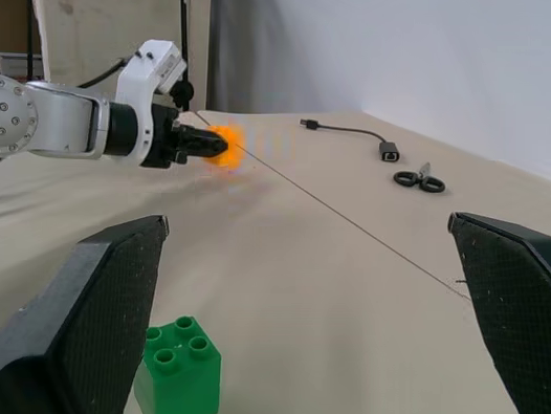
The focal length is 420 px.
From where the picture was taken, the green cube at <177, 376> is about 0.177 meters away.
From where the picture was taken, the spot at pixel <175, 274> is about 0.304 meters away.
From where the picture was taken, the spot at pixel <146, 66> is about 0.379 meters away.
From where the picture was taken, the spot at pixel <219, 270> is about 0.314 meters away.
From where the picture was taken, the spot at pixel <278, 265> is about 0.328 meters away.
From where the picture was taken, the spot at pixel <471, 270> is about 0.092 meters away.
